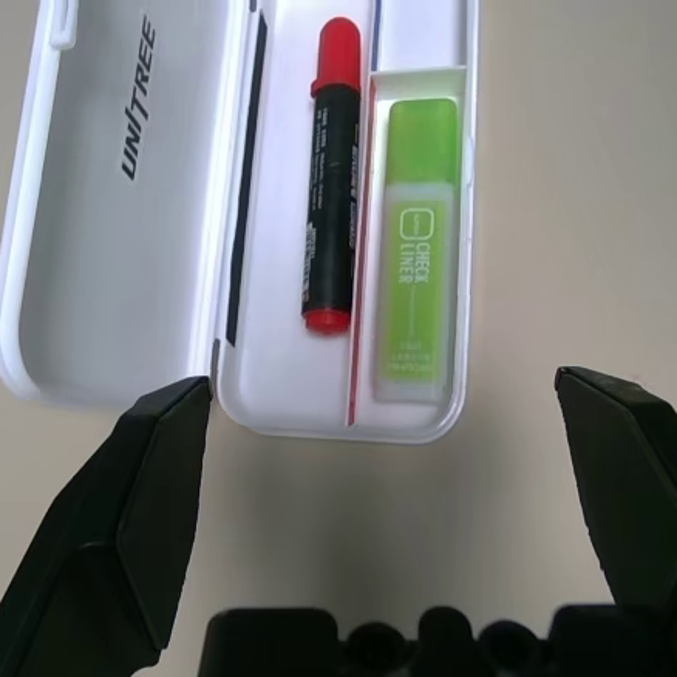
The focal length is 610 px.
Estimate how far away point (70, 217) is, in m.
0.16
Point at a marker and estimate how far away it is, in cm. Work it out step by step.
Pixel: (329, 237)
Endpoints: (310, 175), (355, 177)
Size in the image = sqrt((355 - 310)**2 + (177 - 175)**2) = 45 px
True size ~ 1.6 cm
Distance = focal length * true size / size in the image = 610 * 1.6 / 45 = 21.7 cm
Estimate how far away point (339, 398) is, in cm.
21.4
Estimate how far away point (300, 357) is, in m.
0.22
